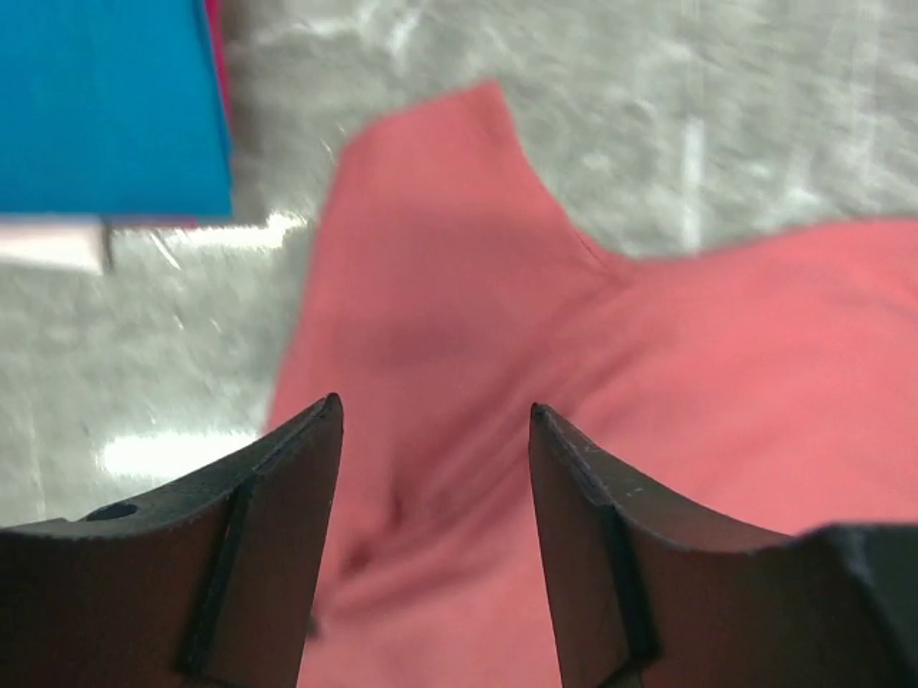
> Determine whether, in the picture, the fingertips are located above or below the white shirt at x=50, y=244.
Below.
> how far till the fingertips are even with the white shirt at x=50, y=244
About 2.9 inches.
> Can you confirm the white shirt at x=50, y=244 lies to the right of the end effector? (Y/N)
N.
